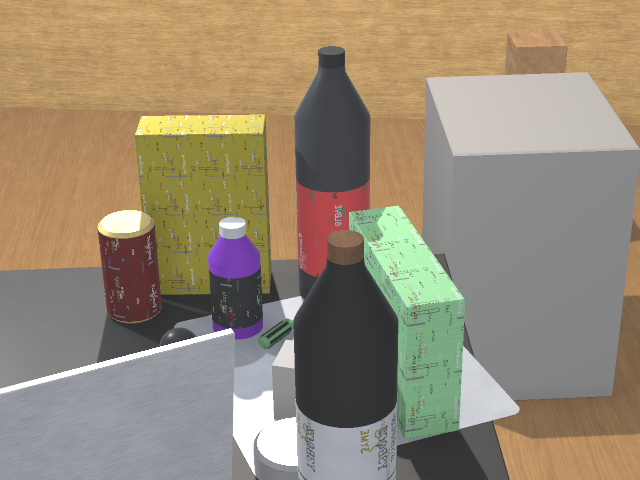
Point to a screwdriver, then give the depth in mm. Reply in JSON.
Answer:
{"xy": [276, 333], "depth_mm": 1427}

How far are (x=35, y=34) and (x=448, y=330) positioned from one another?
3.505 meters

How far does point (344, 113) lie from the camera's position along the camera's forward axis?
1395mm

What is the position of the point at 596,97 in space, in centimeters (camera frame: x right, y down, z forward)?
(64.0, -33.0, 287.0)

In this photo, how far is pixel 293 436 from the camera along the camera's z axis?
1.222m

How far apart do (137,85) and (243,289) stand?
3180 mm

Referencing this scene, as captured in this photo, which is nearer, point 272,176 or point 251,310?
point 251,310

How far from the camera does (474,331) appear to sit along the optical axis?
2.814m

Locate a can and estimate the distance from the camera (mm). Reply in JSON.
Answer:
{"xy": [130, 266], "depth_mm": 1437}

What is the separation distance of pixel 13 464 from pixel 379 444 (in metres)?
0.307

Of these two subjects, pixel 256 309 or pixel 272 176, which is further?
pixel 272 176

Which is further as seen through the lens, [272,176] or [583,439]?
[272,176]

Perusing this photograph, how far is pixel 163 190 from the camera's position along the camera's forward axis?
4.813ft

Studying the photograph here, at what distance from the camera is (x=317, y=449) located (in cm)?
105.7

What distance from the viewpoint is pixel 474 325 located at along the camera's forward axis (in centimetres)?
280.6

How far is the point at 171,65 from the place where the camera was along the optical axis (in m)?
4.429

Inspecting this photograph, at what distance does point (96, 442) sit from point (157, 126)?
0.501 meters

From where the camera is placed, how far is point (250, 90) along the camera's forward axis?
4441 mm

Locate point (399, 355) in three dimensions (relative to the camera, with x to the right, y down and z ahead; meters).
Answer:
(0.080, 0.116, 1.248)
